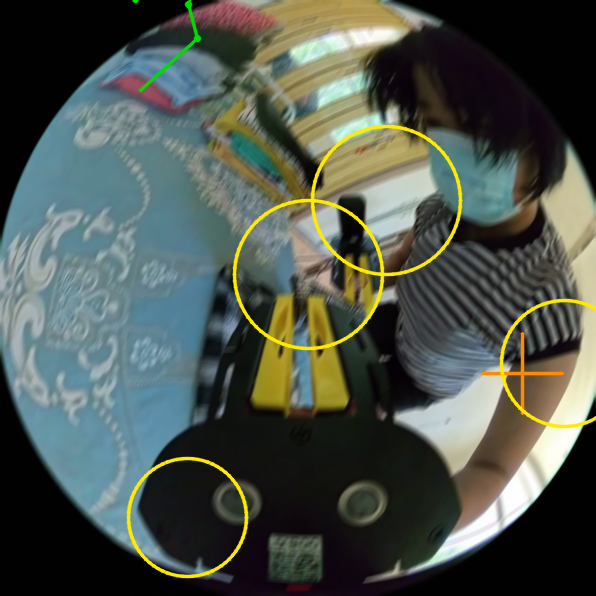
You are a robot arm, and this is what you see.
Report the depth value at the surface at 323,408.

62 mm

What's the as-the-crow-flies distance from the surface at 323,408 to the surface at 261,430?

26 mm

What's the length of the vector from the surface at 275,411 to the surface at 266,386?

11 mm

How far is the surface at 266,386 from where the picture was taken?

68 mm

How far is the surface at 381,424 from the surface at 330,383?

27 mm

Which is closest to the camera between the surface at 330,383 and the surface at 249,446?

the surface at 249,446

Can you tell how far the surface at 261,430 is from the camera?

47 mm

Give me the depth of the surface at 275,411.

61 mm

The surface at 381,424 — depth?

48 mm

